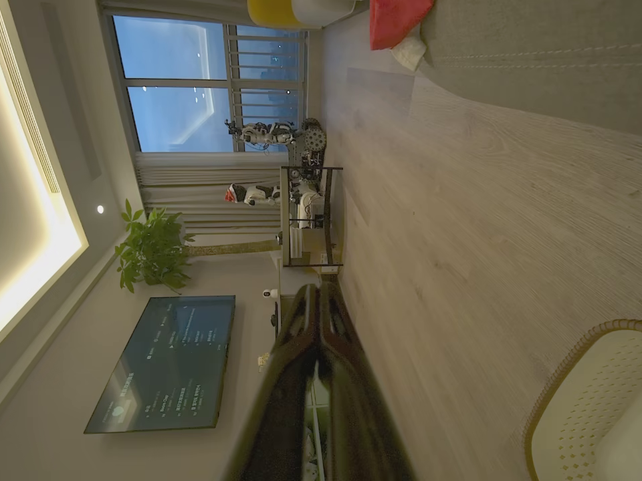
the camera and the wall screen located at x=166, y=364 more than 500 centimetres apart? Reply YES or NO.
NO

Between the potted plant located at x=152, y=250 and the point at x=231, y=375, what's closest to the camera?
the point at x=231, y=375

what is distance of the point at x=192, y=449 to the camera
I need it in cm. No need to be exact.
191 centimetres

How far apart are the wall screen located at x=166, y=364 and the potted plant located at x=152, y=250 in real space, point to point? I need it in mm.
1501 millimetres

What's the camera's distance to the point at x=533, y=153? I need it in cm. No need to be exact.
64 centimetres

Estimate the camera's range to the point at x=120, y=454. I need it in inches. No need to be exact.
75 inches

